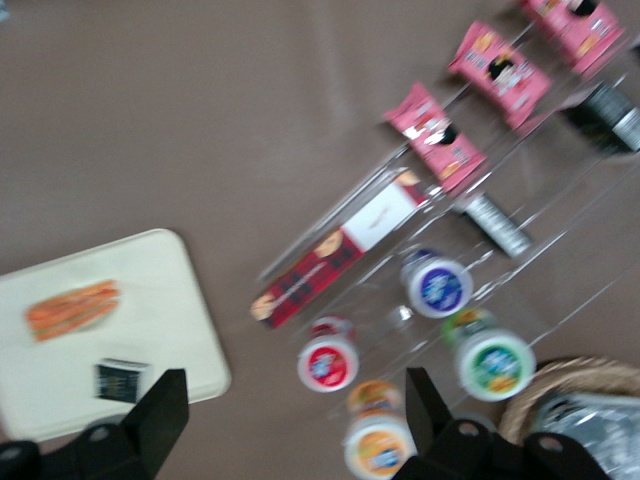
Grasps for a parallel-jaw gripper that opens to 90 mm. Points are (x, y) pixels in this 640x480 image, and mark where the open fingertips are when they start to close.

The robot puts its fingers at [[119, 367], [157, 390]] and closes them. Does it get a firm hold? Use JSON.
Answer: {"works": false, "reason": "finger_hits_object"}

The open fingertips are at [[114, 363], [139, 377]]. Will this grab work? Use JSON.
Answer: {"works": false, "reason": "too_narrow"}

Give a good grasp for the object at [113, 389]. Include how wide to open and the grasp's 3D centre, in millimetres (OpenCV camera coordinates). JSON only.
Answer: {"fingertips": [[102, 354], [151, 387]], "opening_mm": 89, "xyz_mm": [-300, 198, 582]}

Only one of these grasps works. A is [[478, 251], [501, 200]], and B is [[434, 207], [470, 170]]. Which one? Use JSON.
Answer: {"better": "A", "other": "slips"}

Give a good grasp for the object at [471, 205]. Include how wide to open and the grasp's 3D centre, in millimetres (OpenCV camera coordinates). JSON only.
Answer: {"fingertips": [[468, 240], [505, 205]], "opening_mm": 53, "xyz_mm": [174, -19, 412]}

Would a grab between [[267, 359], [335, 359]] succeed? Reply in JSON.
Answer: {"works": false, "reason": "finger_hits_object"}

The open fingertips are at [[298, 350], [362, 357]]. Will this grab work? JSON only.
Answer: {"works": true}

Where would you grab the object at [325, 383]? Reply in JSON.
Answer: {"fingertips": [[293, 348], [367, 359]]}

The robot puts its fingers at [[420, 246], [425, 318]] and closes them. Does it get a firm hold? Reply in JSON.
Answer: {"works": true}

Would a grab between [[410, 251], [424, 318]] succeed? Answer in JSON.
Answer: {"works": true}

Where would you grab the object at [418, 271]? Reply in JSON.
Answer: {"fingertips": [[403, 305], [464, 256]]}

